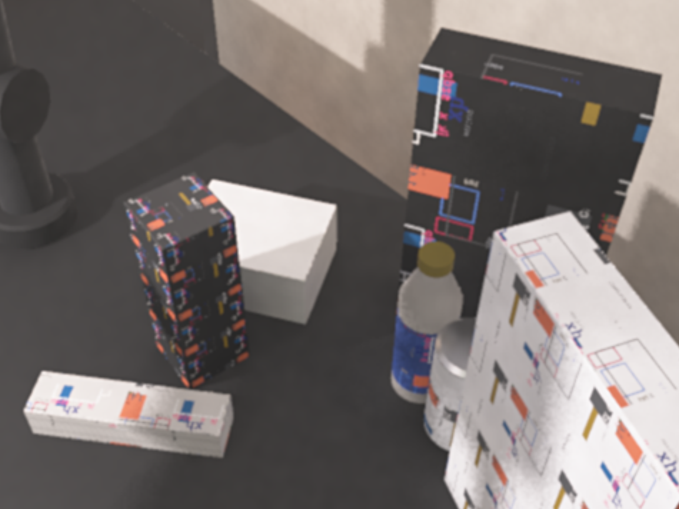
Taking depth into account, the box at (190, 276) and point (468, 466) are 27.9 cm apart.
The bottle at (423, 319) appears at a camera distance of 72.9 cm.
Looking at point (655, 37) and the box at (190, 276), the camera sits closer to the box at (190, 276).
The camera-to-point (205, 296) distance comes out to 75.3 cm.
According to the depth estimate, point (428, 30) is 127.3 cm from the camera.
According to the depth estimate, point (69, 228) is 96.8 cm from the camera.
